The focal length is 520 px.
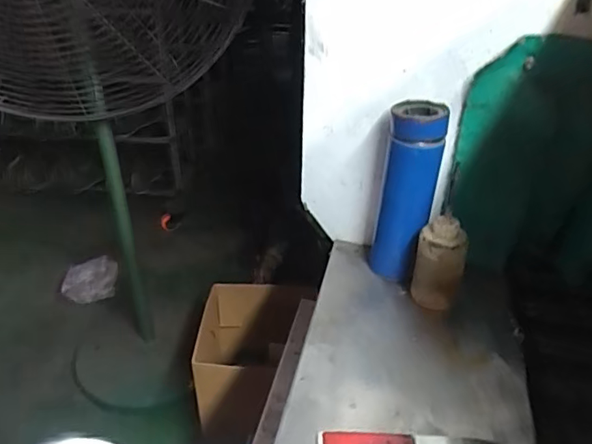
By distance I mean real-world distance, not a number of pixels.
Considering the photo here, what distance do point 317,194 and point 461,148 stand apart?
198mm

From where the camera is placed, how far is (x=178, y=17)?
3.043ft

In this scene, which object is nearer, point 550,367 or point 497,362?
point 497,362

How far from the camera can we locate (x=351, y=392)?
1.732ft

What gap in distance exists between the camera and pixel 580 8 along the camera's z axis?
1.767 ft

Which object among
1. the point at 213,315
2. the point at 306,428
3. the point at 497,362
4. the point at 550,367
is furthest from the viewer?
the point at 213,315

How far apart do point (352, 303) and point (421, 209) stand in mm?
143

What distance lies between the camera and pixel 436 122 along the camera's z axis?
575 millimetres

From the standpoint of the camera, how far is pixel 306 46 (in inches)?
24.28

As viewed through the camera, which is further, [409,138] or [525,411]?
[409,138]

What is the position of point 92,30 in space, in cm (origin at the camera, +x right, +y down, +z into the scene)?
(-38.5, -36.1, 95.7)

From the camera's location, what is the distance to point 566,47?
55.4 centimetres

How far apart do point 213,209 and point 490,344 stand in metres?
1.601

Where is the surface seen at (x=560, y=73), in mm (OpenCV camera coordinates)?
(285, -160, 568)

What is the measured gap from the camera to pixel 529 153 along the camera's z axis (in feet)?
1.976

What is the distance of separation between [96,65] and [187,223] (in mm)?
1011

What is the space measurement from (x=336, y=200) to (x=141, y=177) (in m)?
1.443

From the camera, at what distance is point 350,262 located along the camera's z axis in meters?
0.713

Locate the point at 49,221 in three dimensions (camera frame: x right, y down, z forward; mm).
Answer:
(-980, -2, 2017)

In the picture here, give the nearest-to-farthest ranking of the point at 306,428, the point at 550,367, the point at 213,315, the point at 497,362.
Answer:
the point at 306,428
the point at 497,362
the point at 550,367
the point at 213,315

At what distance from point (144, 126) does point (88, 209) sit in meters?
0.423

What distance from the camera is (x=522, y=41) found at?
0.543 meters
